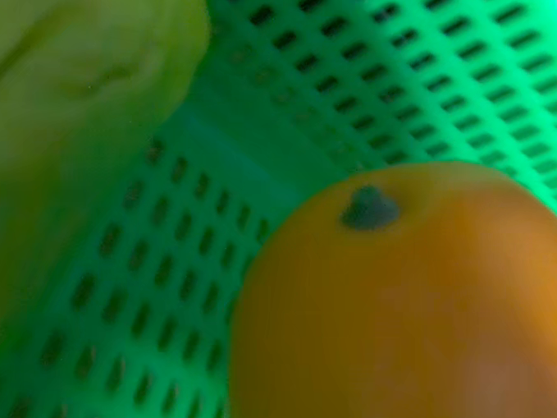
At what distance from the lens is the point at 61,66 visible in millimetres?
87

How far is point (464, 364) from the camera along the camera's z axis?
0.209 ft

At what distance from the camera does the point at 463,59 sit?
0.409 feet

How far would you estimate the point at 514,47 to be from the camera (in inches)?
4.62

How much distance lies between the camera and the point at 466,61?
0.12 meters

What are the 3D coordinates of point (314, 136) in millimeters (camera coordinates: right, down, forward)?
(11, -18, 155)

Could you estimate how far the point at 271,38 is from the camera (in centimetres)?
13.5

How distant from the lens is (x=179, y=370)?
0.13 metres

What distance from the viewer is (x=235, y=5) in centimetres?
13.0

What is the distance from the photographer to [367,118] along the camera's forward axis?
5.80 inches
